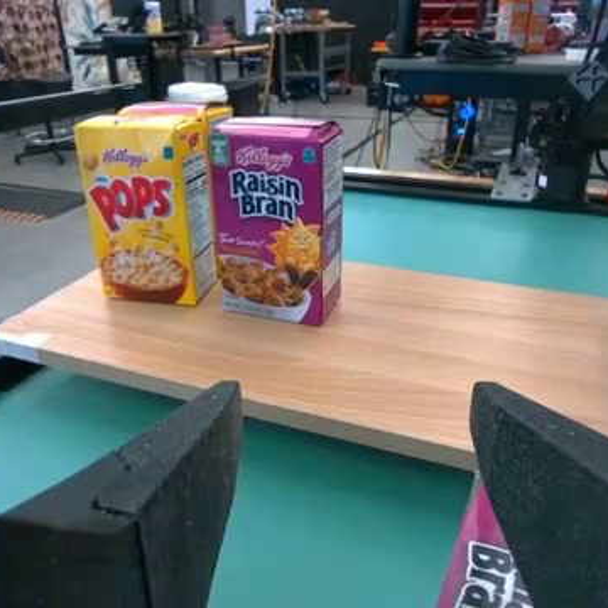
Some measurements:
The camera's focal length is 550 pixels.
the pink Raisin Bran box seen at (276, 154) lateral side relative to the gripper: left
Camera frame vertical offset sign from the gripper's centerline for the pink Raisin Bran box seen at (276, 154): up
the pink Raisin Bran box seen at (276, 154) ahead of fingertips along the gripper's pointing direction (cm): 23
